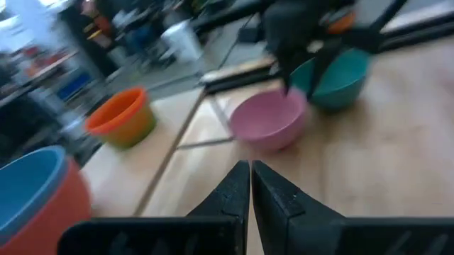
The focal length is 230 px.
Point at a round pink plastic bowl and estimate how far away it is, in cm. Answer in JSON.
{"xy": [267, 119], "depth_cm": 49.7}
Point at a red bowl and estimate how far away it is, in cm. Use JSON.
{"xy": [67, 209], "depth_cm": 23.1}
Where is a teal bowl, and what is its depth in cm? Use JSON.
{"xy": [333, 95], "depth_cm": 40.8}
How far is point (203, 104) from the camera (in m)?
0.74
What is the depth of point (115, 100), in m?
0.44
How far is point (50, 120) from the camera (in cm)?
318.5
